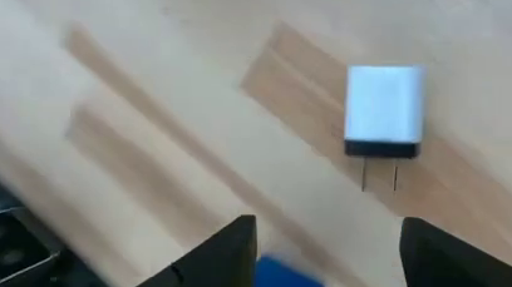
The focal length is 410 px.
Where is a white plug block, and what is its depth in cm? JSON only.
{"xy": [384, 105], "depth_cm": 15.0}
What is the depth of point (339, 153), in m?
0.19
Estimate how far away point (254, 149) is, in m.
0.20
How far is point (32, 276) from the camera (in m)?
0.22
